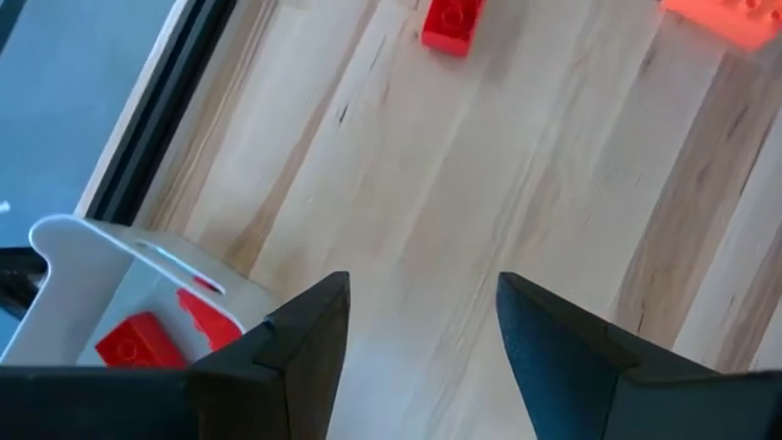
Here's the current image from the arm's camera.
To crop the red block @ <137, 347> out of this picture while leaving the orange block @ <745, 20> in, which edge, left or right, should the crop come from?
Left.

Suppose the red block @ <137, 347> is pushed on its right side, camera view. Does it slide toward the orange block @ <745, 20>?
No.

